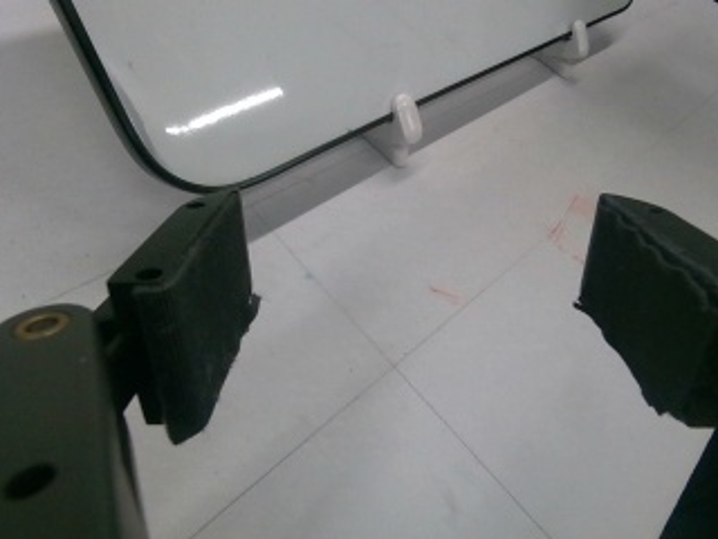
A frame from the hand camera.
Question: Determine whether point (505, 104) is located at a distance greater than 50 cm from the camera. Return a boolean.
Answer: false

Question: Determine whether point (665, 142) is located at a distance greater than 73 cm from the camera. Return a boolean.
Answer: false

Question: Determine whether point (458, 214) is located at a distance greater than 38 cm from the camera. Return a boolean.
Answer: false

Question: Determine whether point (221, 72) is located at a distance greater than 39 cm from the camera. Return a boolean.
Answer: false

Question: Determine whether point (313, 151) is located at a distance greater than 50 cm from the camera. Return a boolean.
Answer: false

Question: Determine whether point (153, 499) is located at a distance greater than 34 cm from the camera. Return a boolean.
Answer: false

